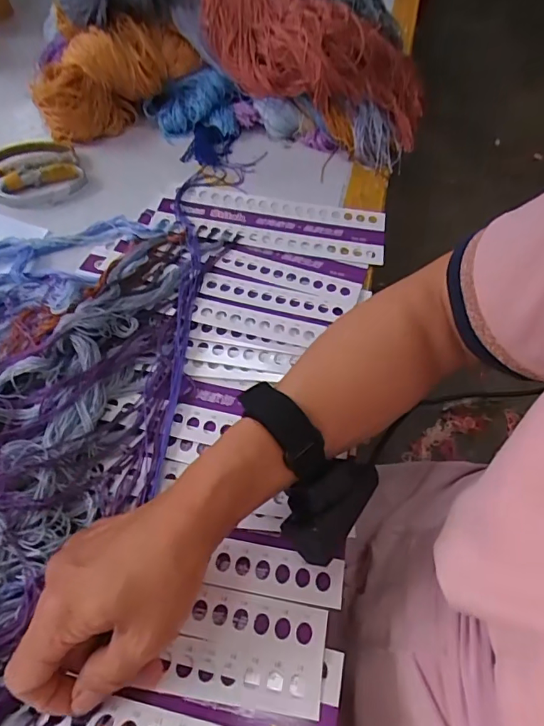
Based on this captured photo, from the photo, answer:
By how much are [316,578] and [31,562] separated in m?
0.181

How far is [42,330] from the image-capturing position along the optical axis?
1.335 ft

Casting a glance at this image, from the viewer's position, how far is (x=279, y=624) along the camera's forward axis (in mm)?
301

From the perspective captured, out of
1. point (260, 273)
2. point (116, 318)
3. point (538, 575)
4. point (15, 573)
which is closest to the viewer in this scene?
point (538, 575)

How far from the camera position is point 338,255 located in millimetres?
498

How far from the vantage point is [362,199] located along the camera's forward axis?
559 millimetres

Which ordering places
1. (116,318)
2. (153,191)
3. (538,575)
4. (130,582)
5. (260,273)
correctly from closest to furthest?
(538,575)
(130,582)
(116,318)
(260,273)
(153,191)

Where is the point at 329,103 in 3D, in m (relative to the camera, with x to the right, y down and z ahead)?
(0.069, -0.310, 0.579)

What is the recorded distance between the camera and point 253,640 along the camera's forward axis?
29.6 centimetres

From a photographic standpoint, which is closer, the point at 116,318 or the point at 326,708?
the point at 326,708

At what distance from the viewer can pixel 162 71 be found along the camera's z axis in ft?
1.949

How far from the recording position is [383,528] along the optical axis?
42.3 cm

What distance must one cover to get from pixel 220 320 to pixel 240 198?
187mm

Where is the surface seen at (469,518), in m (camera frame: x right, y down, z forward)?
(0.109, 0.086, 0.267)

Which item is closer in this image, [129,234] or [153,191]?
[129,234]

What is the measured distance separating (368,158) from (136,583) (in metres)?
0.537

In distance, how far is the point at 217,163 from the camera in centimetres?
58.7

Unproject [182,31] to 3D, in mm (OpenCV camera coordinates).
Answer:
(-110, -406, 593)

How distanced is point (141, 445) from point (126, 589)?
13.7cm

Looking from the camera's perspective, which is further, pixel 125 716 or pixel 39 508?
pixel 39 508

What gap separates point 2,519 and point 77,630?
0.357ft

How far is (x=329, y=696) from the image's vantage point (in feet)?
0.906

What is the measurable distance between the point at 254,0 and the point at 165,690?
27.03 inches
